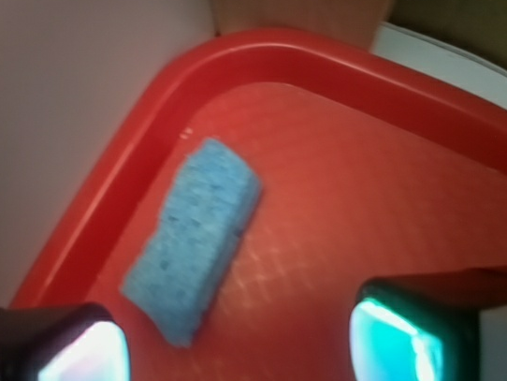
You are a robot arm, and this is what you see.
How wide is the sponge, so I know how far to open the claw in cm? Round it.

3 cm

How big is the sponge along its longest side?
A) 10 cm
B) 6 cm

B)

